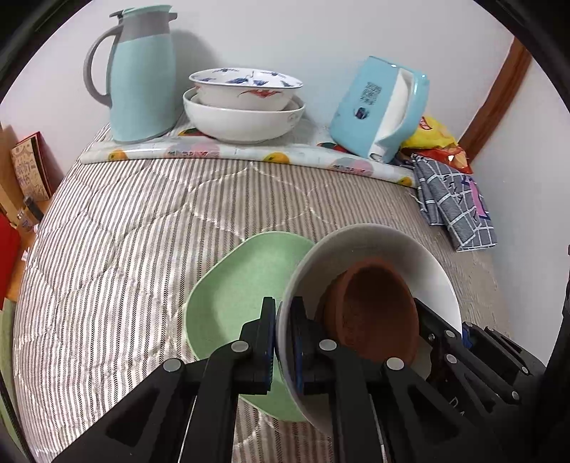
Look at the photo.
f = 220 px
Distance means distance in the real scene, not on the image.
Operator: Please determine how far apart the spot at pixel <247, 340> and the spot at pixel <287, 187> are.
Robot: 0.240 meters.
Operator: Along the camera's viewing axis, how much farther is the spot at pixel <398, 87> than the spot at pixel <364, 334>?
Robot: 0.127 meters.
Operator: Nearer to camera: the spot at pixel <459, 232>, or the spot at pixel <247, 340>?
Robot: The spot at pixel <247, 340>.
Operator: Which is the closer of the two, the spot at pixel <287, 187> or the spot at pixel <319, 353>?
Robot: The spot at pixel <319, 353>.
